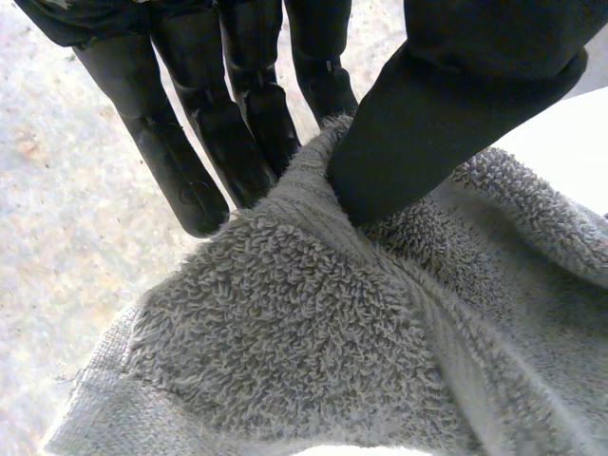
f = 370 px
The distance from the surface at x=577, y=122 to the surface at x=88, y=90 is 85.7 cm.
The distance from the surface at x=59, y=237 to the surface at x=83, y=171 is 10.1 cm.
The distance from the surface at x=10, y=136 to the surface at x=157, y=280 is 27.8 cm.
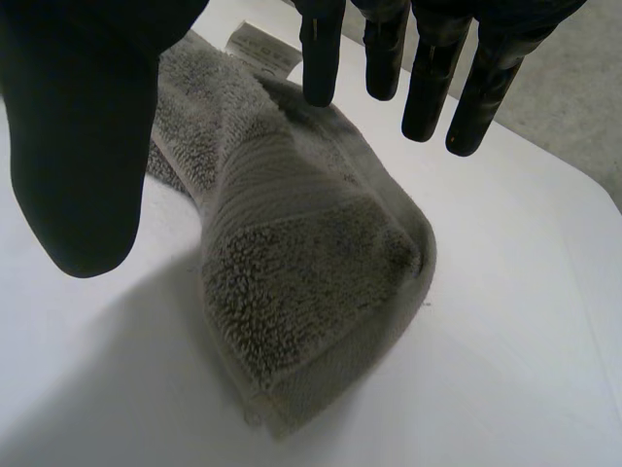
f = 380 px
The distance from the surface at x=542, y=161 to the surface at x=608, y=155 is 11.3 cm.
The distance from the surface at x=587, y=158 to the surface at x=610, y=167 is 3.7 cm.
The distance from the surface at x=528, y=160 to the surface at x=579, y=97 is 12.3 cm.
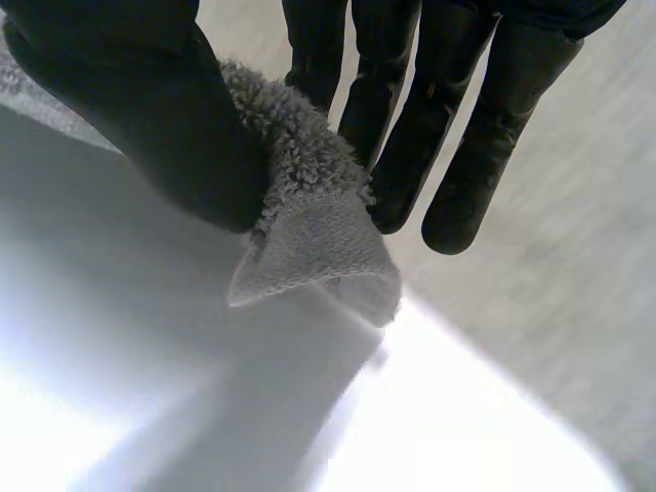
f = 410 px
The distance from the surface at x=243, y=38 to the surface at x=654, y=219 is 60.5 cm.
